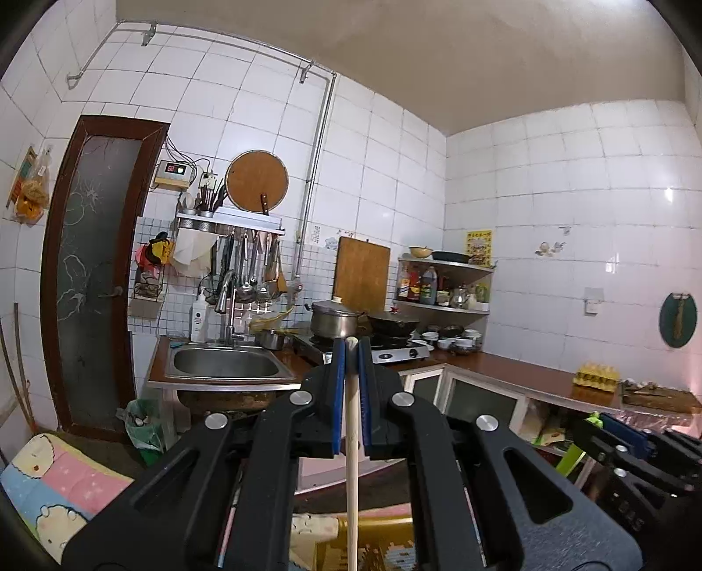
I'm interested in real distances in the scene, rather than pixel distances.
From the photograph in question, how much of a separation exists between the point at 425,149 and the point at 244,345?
2.137 metres

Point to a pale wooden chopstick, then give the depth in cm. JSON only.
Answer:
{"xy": [352, 439], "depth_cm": 11.3}

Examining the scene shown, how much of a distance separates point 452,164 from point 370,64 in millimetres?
1237

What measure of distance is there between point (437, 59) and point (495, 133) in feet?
3.001

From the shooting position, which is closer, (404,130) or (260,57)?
(260,57)

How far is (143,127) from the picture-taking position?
0.981m

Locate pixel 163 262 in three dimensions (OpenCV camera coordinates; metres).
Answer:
(-0.859, -0.082, 1.028)

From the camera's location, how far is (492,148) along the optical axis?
76.00 inches

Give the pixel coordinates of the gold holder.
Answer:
[373, 549]

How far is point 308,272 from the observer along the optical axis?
1.619 m

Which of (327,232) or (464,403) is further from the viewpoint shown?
(327,232)

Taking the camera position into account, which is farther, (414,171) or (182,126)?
(414,171)

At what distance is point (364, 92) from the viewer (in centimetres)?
177.8

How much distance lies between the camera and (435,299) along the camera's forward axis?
6.367 feet

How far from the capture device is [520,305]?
1.677m

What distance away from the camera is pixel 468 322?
2014 millimetres

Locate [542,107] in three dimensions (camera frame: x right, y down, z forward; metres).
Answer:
(1.547, -1.394, 1.441)

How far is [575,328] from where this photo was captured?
51.26 inches

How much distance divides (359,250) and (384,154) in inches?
31.37
